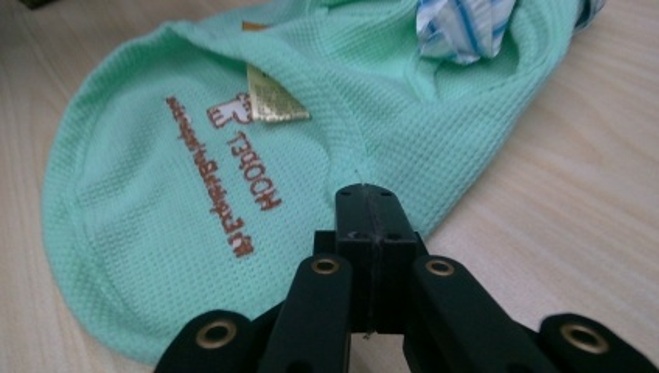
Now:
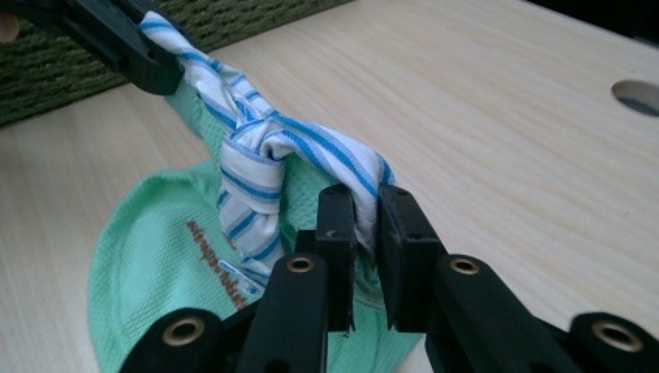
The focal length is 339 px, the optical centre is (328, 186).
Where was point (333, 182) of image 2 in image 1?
moved
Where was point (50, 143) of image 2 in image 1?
[102, 21]
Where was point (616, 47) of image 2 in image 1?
out of view
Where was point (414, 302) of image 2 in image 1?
on the gripper
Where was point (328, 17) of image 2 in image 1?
out of view
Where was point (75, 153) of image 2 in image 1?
[129, 24]
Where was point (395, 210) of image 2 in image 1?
on the gripper
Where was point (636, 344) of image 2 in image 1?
on the gripper
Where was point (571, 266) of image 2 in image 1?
out of view
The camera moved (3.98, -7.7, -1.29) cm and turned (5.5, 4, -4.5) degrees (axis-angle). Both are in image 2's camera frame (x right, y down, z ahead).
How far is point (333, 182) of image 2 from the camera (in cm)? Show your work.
Match in image 1: it moved, so can't triangulate
Estimated depth: about 10.1 cm
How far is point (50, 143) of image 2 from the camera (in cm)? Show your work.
Match in image 1: (102, 21)
Lens distortion: small
With the camera's turn undone = (102, 21) rotated by (-5.5, -4, 4.5) degrees = (90, 35)
Parallax in y = 35 - 143 = -108 px
Pixels from centre = 35 - 186 = -151 px
Depth = (focal length * move down - pixels from centre * move ahead) / parallax = (339 * (-7.7) - (-151) * (-1.29)) / (-108) = (-2610.3 - 194.79) / (-108) = -2805.09 / (-108) = 26.0 cm
